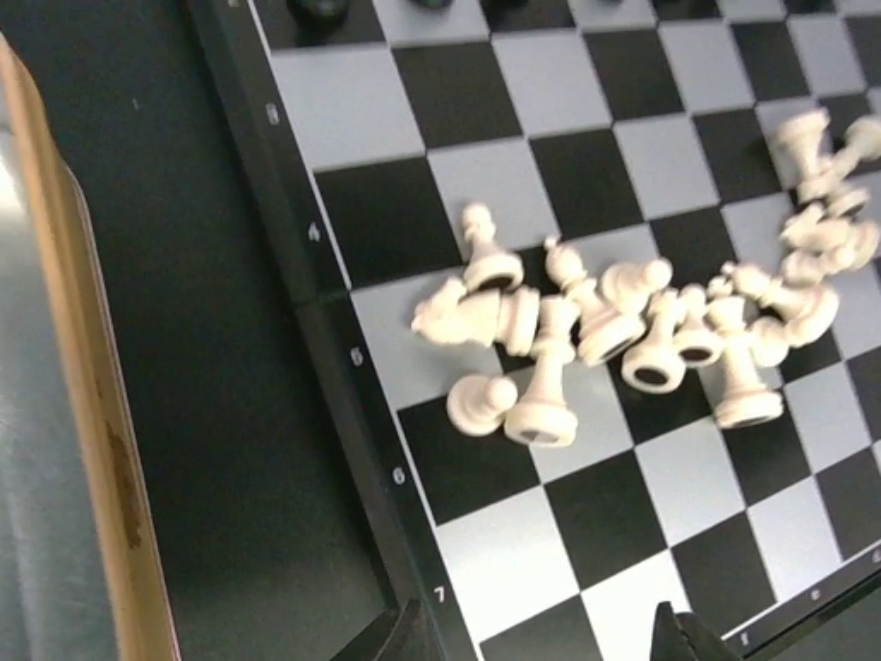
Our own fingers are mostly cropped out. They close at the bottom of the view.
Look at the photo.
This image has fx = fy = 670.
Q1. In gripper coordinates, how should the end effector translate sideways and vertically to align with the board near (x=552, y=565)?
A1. Right: 0.2 centimeters; down: 4.4 centimeters

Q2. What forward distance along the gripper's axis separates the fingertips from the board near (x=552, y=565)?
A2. 7.5 centimeters

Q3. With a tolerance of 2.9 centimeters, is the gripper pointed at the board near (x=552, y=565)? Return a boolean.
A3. False

